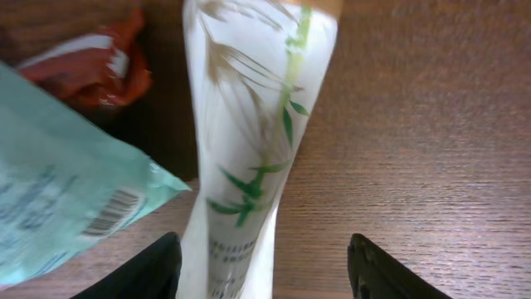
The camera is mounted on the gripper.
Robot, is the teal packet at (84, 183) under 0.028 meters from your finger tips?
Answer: no
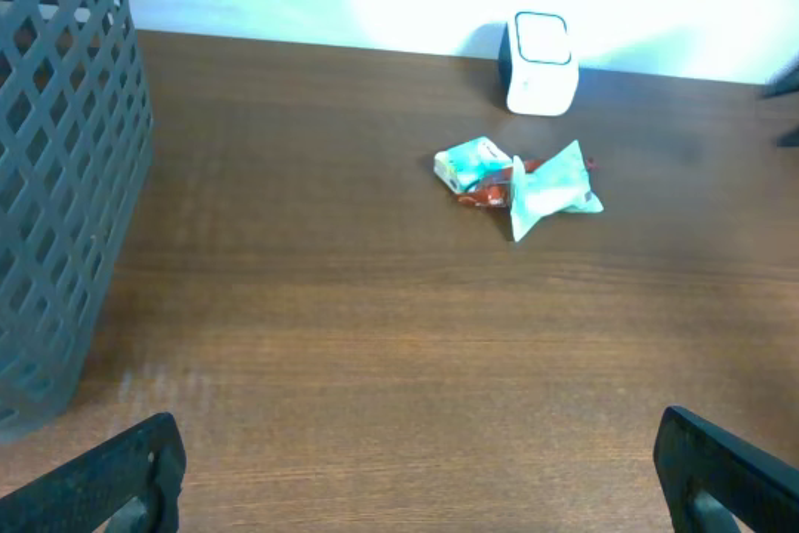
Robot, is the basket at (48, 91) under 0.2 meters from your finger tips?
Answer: no
